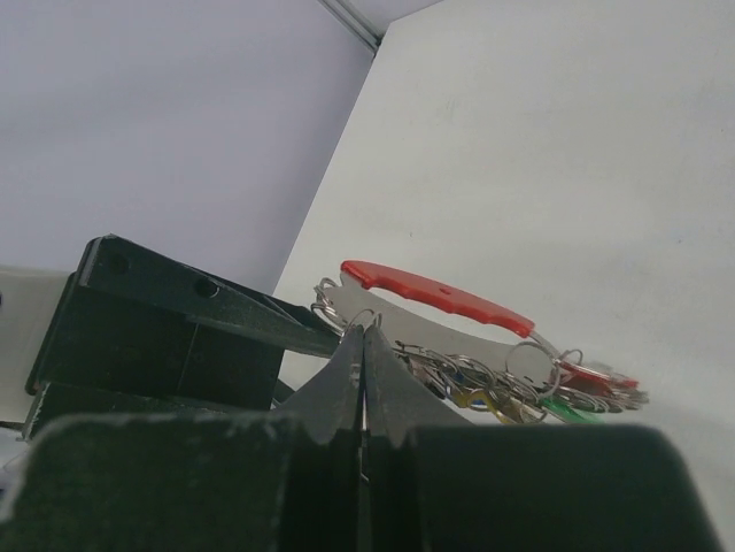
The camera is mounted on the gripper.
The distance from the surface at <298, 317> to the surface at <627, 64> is 479 millimeters.
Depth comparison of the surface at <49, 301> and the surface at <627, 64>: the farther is the surface at <627, 64>.
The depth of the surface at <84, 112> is 676 millimeters.
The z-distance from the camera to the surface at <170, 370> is 168 millimeters.
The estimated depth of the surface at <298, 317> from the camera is 180 millimeters.
